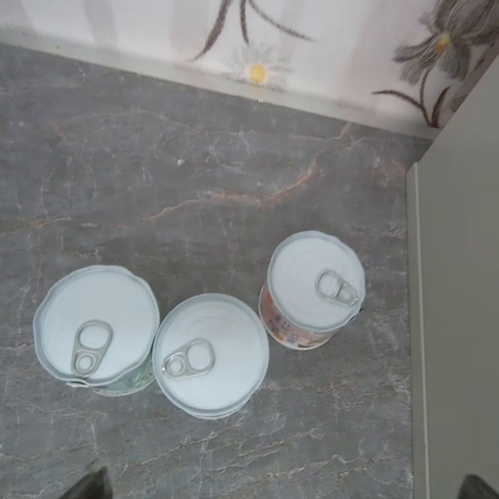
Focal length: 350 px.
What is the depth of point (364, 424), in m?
0.290
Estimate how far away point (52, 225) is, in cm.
30.2
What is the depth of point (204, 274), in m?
0.311
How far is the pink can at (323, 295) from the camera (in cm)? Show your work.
Real size ≈ 7.3 cm
Opposite edges: (266, 278), (361, 307)
Apparent size = √((361 − 266)² + (307 − 278)²) = 99 px
Distance = focal length × real size / apparent size = 350 × 7.3 / 99 = 25.8 cm
